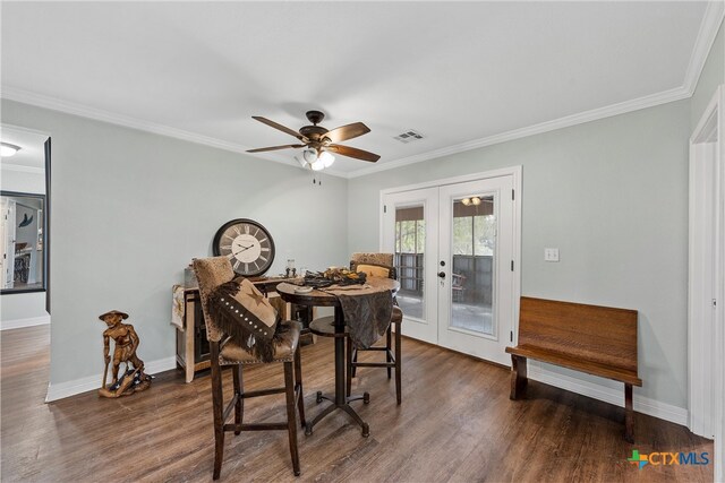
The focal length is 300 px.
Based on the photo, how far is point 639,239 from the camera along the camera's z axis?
8.04 feet

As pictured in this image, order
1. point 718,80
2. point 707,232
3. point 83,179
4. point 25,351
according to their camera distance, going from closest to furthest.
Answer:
point 718,80
point 707,232
point 83,179
point 25,351

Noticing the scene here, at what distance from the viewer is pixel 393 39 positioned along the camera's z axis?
1747 mm

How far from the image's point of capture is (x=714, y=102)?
1632mm

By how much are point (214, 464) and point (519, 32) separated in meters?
2.99

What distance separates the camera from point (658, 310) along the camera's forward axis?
2.36m

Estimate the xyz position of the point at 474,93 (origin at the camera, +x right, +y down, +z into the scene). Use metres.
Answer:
(0.89, -1.19, 2.38)

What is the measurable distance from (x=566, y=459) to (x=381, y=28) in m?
2.81

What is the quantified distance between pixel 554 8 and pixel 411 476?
264 cm

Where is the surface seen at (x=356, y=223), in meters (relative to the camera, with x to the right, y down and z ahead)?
(-0.10, -0.30, 4.89)

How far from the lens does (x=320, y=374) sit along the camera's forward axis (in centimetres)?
300

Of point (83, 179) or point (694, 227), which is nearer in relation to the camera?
point (694, 227)

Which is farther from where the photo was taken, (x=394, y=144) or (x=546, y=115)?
(x=394, y=144)

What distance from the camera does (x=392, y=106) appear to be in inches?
103

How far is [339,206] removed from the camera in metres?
4.90

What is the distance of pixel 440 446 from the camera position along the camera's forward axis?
1.97 m

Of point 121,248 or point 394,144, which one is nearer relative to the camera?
point 121,248

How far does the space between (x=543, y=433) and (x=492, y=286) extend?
1.53 m

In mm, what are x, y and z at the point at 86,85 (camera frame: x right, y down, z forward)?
(-2119, -1201, 2289)

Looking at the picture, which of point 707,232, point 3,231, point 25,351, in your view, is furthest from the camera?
point 3,231

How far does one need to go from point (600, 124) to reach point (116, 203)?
178 inches

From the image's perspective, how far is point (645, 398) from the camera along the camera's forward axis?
94.0 inches

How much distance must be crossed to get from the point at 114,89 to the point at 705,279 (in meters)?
4.60
